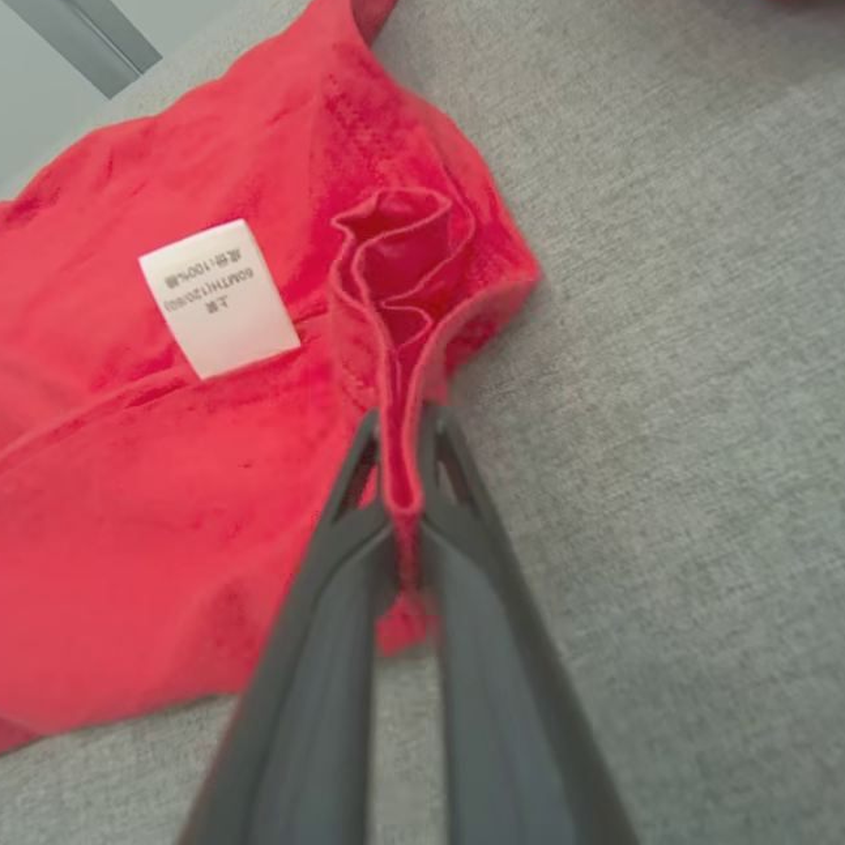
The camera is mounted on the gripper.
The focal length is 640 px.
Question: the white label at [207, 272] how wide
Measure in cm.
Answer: 2.7 cm

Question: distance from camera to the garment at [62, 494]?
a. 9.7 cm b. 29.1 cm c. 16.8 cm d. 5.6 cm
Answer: c.

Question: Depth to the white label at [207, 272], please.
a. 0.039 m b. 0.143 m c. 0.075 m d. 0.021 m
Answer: b.

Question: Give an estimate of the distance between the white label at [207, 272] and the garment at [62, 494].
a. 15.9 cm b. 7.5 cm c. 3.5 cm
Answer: b.

